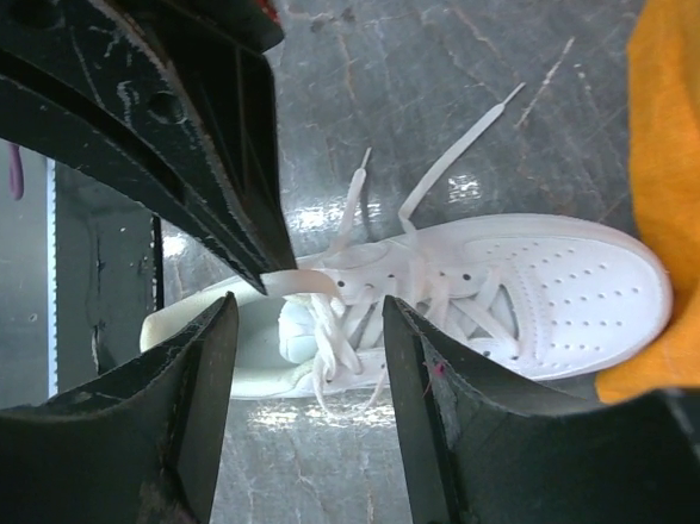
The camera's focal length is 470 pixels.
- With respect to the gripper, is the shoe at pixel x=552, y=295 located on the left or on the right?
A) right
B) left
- A)
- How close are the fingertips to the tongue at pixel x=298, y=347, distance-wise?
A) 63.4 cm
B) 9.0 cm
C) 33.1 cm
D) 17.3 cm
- B)
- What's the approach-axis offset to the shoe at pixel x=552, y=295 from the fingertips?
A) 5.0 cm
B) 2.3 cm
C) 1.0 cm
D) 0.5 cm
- A)
